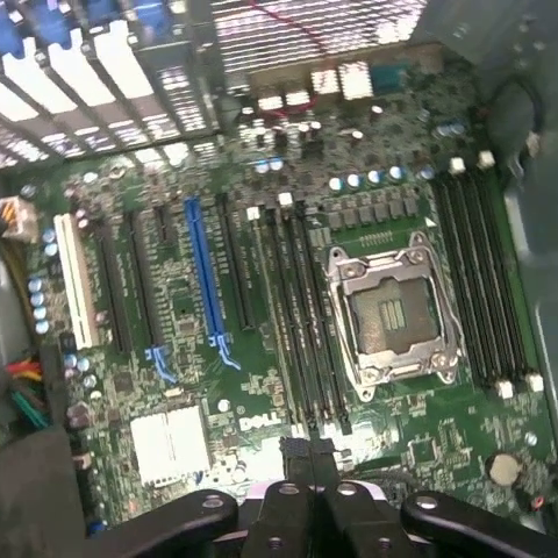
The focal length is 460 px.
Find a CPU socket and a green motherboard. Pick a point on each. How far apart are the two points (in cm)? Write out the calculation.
CPU socket: pixel (396, 320), depth ≈ 30.2 cm
Green motherboard: pixel (221, 330), depth ≈ 29.1 cm
Gap in the image plane ≈ 11.4 cm
Depth gap = 30.2 - 29.1 = 1.1 cm
Distance = √(gap in the image plane² + depth gap²) = √(11.4² + 1.1²) = 11.5 cm
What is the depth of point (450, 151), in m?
0.311
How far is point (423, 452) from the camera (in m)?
0.300
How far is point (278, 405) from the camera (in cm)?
29.8
